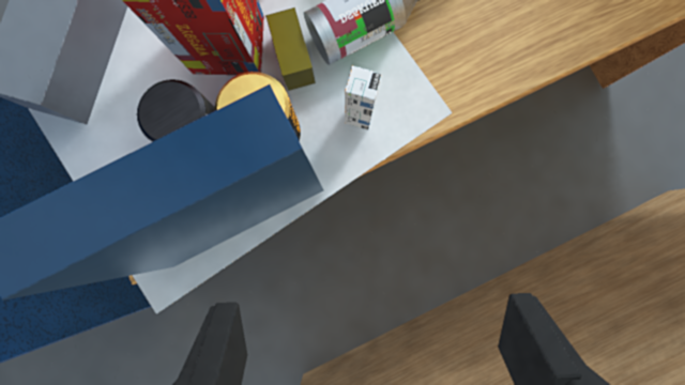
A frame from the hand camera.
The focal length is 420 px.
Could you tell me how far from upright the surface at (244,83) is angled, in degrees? 90
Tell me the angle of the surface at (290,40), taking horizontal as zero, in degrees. 0
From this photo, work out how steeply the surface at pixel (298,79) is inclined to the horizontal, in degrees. 90
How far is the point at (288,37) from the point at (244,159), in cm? 27.0
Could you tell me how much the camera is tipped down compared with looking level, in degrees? 84
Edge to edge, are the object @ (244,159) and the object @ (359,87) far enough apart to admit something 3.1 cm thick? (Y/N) Y
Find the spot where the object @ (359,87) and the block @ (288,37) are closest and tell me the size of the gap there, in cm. 5.1
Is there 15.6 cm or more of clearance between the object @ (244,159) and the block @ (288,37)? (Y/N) N
